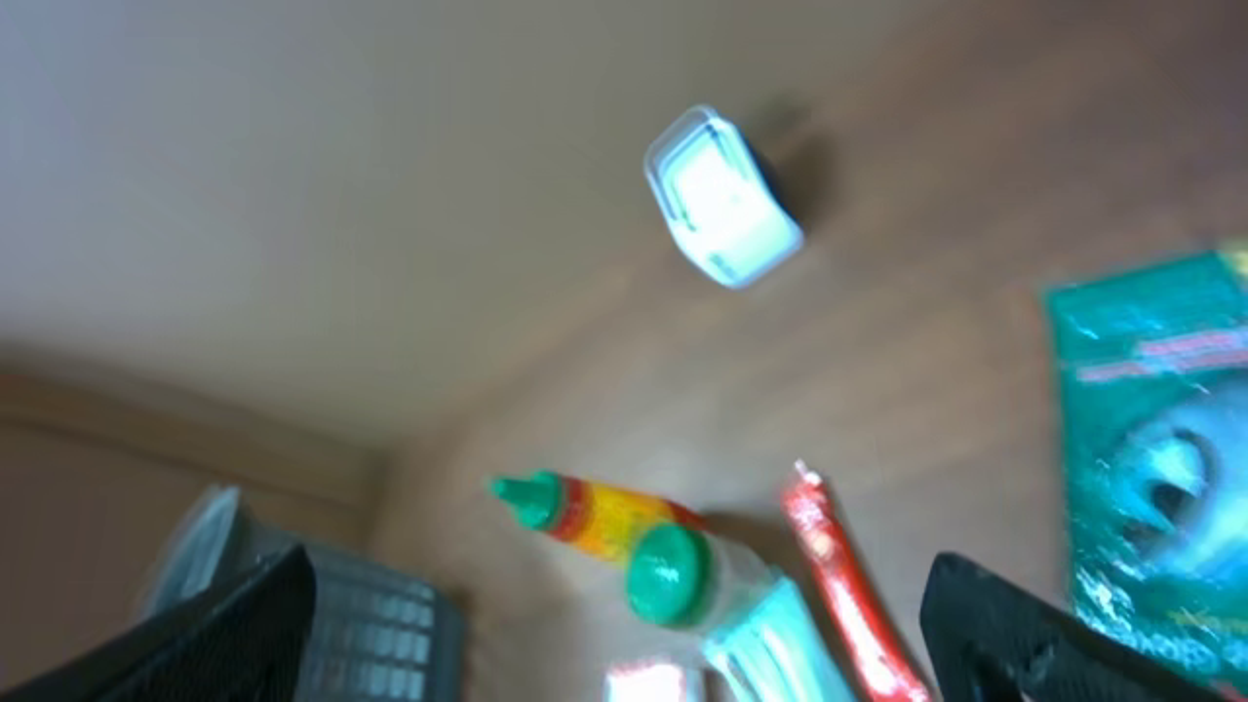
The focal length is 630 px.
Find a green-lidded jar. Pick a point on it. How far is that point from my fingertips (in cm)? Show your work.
Where the fingertips would meet: pixel (616, 581), depth: about 9.5 cm
Green-lidded jar: pixel (699, 578), depth: about 38.8 cm
Forward = object depth - fingertip depth = 38.8 - 9.5 = 29.3 cm
Right of the fingertips: about 5.0 cm
Down from the fingertips: about 10.6 cm
Straight-line distance = sqrt(forward^2 + right^2 + down^2) = sqrt(29.3^2 + 5.0^2 + 10.6^2) = 31.6 cm
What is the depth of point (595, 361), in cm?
73.5
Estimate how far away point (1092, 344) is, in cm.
33.1
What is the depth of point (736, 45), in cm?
57.0
